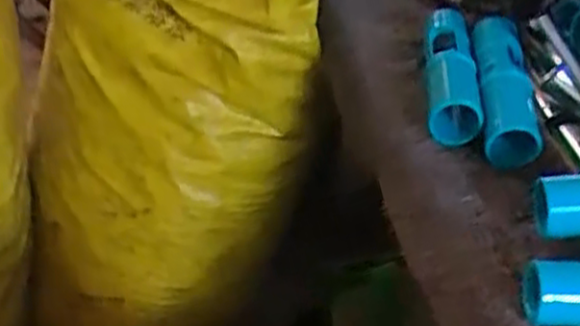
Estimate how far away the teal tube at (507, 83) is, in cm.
46.3
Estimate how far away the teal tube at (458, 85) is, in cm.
47.2
